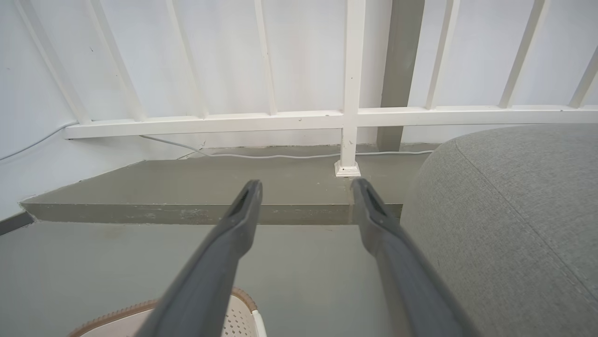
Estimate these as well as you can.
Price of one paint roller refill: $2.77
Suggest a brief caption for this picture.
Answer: Railing above a low step
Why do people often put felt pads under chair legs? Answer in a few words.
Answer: To avoid scratching the floor
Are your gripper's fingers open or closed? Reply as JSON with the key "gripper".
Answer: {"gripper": "open"}
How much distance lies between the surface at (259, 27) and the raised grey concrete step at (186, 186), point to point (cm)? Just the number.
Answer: 48.0
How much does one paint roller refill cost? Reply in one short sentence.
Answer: One paint roller refill costs $2.77.
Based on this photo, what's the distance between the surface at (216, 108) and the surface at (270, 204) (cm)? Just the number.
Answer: 48.2
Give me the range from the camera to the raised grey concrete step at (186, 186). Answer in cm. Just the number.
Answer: 68.6
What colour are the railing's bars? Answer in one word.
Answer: White
